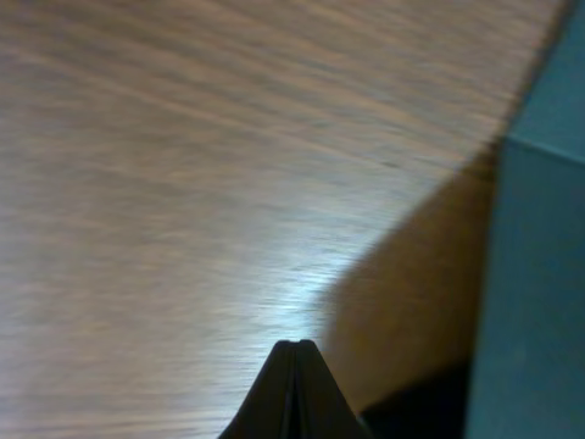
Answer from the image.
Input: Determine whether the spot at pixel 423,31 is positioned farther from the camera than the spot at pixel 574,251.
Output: no
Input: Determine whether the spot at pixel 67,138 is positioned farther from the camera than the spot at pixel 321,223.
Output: no
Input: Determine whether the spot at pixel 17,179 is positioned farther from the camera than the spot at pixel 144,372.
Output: no
